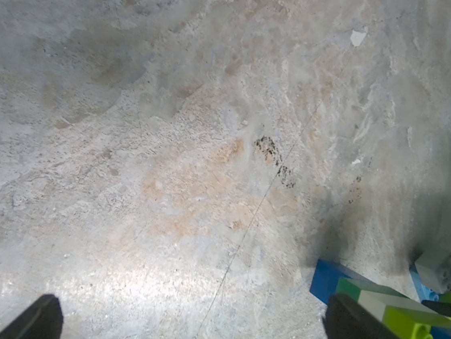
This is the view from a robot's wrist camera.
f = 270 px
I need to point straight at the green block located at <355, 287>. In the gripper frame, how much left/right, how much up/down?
right: 128 mm, then down: 99 mm
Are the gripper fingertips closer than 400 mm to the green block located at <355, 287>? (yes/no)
yes
